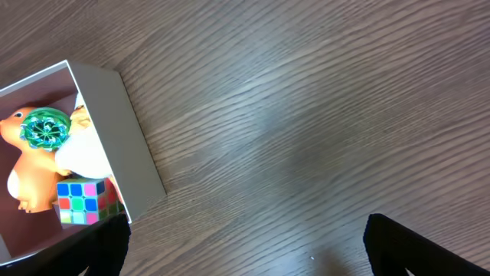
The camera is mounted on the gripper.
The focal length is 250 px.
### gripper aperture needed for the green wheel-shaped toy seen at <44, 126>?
2.3 inches.

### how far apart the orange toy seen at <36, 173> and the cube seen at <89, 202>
3.1 inches.

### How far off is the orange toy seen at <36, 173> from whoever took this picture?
12.5 inches.

